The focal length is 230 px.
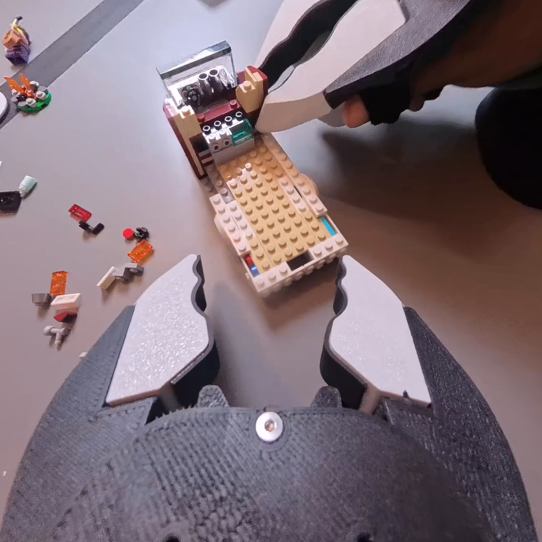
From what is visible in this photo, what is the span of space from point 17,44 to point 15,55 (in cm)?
1.2

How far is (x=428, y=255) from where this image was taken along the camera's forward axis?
6.25 inches

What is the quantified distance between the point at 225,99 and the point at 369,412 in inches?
7.70

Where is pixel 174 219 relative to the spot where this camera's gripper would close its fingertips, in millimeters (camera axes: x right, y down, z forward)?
(-75, -31, 33)

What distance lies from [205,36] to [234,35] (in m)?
0.032

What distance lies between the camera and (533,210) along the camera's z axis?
6.51 inches

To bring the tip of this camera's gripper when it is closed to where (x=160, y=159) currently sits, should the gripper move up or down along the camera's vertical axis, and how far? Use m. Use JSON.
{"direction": "up", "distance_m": 0.087}

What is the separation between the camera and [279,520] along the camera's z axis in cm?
3.8

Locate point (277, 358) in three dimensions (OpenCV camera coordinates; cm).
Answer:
(0.4, 5.5, 14.3)

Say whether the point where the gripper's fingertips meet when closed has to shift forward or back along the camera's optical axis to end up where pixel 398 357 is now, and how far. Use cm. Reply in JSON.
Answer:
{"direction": "back", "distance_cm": 7.5}

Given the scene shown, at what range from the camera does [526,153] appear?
0.162 metres

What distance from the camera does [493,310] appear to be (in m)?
0.145

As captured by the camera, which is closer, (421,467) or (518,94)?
(421,467)

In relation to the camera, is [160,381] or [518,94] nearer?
[160,381]

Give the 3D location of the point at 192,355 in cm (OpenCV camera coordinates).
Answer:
(-2.4, 2.6, 6.9)

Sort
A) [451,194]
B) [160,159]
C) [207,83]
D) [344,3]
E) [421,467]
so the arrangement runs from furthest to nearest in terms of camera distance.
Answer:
[160,159]
[451,194]
[207,83]
[344,3]
[421,467]

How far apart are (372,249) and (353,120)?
82mm

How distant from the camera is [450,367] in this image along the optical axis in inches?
2.63

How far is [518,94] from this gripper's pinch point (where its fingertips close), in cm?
23.4

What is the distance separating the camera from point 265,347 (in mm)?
145

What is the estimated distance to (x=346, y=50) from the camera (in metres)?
0.113

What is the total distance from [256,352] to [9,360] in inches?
6.42

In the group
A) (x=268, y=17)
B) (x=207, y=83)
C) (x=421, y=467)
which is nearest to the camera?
(x=421, y=467)

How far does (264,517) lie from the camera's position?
3.8 cm

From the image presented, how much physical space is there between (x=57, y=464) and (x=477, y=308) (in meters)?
0.203

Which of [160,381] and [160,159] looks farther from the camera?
[160,159]

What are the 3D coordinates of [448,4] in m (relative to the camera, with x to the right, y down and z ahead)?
(0.070, -0.105, 0.090)
